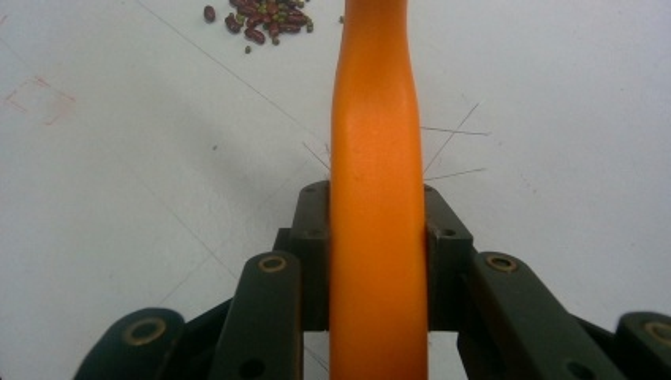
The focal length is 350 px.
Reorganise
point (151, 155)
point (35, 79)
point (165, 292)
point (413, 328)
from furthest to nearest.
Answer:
point (35, 79) > point (151, 155) > point (165, 292) > point (413, 328)

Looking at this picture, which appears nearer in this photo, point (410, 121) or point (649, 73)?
point (410, 121)

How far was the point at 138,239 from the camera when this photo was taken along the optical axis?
0.19 metres

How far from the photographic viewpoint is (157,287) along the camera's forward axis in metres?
0.18

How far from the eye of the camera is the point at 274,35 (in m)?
0.25

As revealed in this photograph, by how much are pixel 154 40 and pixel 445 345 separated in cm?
27.8

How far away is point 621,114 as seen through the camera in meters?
0.22

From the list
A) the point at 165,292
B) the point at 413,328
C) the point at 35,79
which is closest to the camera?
the point at 413,328

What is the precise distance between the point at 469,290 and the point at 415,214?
2.0 centimetres

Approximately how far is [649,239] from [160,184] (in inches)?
11.01

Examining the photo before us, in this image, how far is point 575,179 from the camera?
20.2 cm

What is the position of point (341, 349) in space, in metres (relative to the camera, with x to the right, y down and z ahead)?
(0.001, 0.035, 0.075)

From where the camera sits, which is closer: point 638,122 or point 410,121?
point 410,121

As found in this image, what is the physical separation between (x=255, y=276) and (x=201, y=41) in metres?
0.24

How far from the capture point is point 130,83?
0.777ft

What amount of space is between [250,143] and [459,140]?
13.1cm

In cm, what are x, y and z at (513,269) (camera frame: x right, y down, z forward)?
(3.6, 1.6, 6.9)

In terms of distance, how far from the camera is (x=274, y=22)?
25.1 cm

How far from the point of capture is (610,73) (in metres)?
0.23

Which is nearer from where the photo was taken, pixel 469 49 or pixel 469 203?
pixel 469 203

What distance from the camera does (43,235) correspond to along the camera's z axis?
0.637 ft

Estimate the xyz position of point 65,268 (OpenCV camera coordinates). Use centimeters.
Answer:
(-14.7, 4.3, 18.7)

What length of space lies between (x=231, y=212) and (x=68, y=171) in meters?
0.11
